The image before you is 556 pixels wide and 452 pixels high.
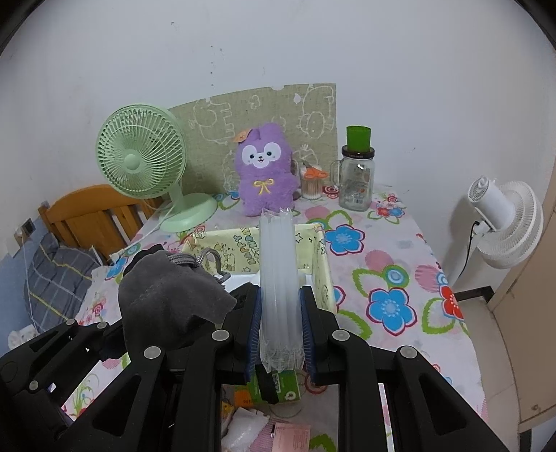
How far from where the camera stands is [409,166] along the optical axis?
543mm

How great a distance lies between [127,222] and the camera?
705 millimetres

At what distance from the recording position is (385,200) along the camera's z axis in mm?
514

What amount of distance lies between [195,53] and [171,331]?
1.982 ft

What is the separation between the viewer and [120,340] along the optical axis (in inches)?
3.60

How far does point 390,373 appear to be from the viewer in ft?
0.19

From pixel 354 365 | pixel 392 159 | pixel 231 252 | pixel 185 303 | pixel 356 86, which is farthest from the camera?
pixel 392 159

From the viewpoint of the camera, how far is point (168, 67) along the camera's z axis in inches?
16.84

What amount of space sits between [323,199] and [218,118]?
0.35 m

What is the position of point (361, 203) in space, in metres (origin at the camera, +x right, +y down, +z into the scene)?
(0.185, -0.052, 0.468)

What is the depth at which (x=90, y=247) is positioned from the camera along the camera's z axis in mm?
799

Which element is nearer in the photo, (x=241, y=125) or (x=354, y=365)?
(x=354, y=365)

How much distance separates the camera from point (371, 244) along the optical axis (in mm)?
396

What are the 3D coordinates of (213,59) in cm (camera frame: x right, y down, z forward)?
(-16.0, -41.6, 42.3)

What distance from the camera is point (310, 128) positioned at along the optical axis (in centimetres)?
52.3

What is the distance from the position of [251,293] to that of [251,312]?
0.02m

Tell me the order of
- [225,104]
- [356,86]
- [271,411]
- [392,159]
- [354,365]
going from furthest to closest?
[392,159], [225,104], [356,86], [271,411], [354,365]

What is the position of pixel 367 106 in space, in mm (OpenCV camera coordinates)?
(224, -305, 469)

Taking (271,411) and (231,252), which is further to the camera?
(231,252)

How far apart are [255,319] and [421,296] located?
0.31m

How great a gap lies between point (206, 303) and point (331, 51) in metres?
0.56

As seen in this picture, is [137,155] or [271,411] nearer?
[271,411]

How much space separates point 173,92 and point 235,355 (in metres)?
0.63
